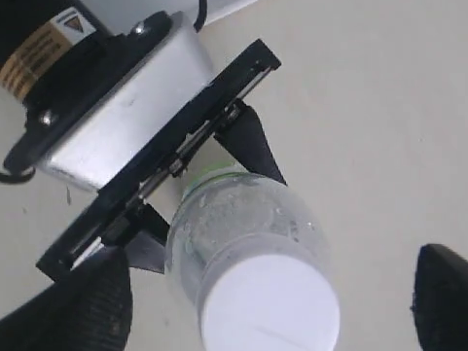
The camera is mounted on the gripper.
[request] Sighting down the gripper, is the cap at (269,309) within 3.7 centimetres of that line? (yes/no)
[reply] Yes
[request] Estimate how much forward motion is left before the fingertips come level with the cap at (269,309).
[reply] Roughly 0.3 inches
